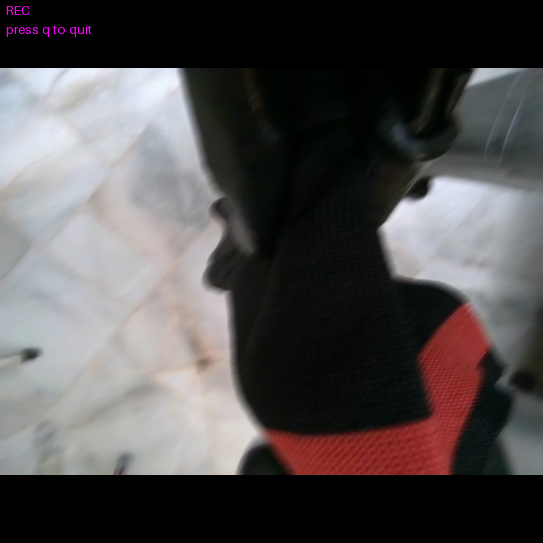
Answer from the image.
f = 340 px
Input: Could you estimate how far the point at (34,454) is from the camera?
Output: 90.5 centimetres.
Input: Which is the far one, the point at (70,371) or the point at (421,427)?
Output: The point at (70,371).
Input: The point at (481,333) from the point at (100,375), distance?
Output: 93.5 centimetres.
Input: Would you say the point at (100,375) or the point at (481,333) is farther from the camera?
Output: The point at (100,375).
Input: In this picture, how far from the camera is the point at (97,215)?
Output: 76.5 centimetres.
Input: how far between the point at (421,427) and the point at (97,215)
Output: 84.3 centimetres.
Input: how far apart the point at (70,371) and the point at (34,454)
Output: 27.7 centimetres.
